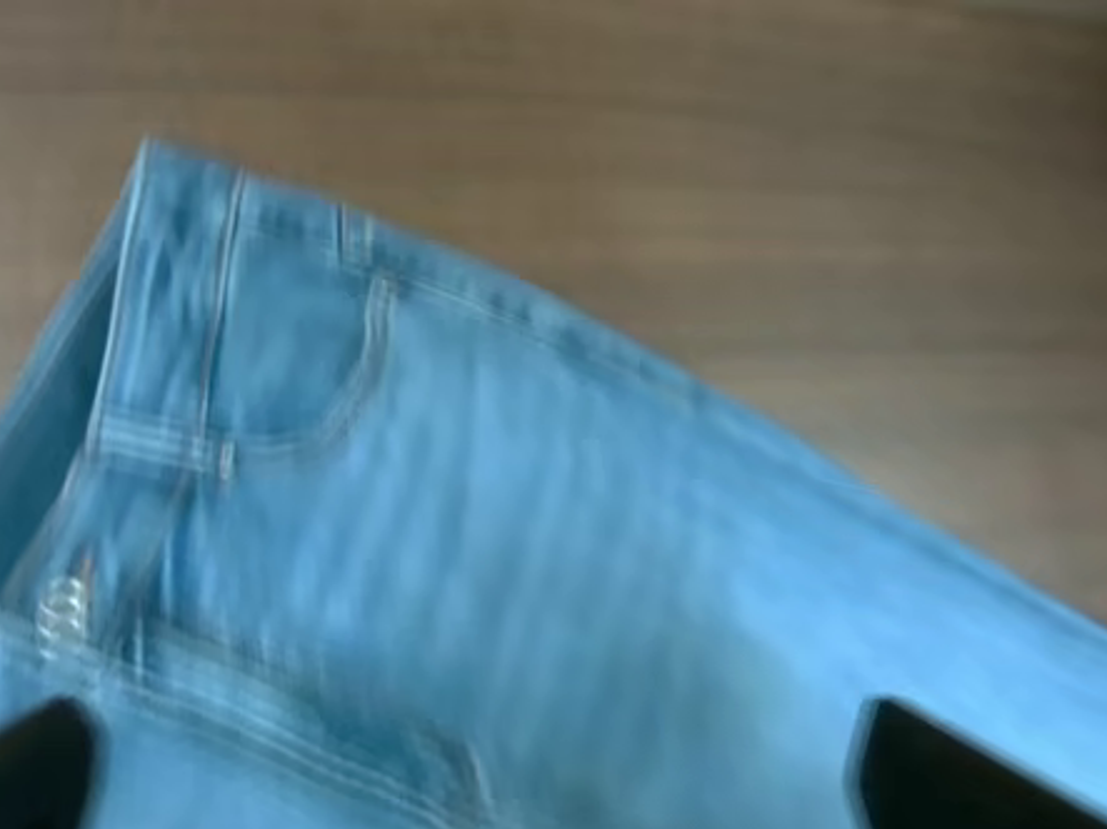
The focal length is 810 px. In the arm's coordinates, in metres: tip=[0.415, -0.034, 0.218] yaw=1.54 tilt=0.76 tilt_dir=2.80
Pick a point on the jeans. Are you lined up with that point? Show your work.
Jeans: pixel (471, 613)
Going straight down, the gripper lands at: (307, 687)
Error right in the image ~ 0.063 m
Error up in the image ~ 0.029 m
Image right, in the arm's axes = (cos(yaw), sin(yaw)) = (cos(1.54), sin(1.54)) = (0.031, 1.000)
Image up, in the arm's axes = (-sin(yaw), cos(yaw)) = (-1.000, 0.031)
Move = error right * image right + error up * image up = 0.063 * (0.031, 1.000) + 0.029 * (-1.000, 0.031) = (-0.027, 0.064) m
Goal = tip + move = (0.415, -0.034) + (-0.027, 0.064) = (0.388, 0.030) m
Length of the move = sqrt((-0.027)**2 + 0.064**2) = 0.069 m
Lined up (within 0.02 m)? 0.069 >= 0.02, so no
